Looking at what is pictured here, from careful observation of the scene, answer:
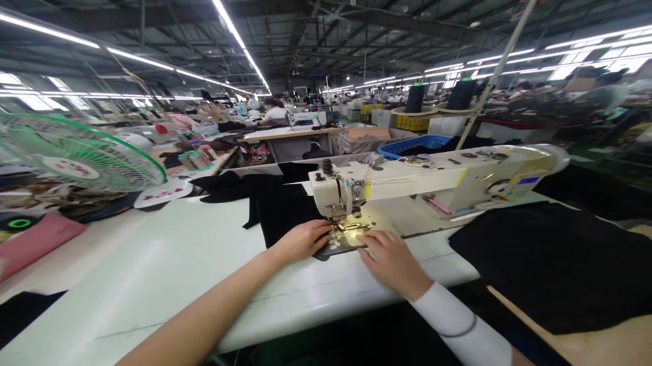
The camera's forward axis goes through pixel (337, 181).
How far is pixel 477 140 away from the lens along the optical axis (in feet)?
3.694

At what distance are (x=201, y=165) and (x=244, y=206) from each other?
786 mm

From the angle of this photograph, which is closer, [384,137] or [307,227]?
[307,227]

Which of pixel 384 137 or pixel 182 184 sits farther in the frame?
pixel 384 137

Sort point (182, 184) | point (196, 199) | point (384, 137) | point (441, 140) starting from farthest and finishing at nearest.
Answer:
1. point (384, 137)
2. point (441, 140)
3. point (182, 184)
4. point (196, 199)

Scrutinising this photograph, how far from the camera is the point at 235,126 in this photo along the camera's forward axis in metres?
2.416

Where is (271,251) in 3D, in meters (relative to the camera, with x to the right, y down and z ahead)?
(-0.125, 0.176, 0.301)

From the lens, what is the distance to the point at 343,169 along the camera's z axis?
313 millimetres

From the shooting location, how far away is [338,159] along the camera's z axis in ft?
3.709

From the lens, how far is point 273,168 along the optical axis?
1.042 meters

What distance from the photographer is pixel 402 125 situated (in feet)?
15.693

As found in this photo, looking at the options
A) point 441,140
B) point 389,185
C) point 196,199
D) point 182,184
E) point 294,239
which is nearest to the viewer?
point 389,185

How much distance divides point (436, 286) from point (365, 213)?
0.251 m

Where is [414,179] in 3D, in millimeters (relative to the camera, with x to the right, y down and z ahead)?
(147, -6, 302)

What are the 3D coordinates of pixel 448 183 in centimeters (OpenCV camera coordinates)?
(23.0, 0.3, 32.8)

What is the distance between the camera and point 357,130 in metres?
1.759

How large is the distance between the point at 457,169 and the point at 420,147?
1296mm

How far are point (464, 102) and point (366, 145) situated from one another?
0.897 meters

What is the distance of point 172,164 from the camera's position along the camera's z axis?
3.833 feet

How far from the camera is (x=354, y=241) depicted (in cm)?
38.5

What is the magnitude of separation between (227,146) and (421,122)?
450.3cm

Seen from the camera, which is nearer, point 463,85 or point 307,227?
point 307,227

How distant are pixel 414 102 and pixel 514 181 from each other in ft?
1.347
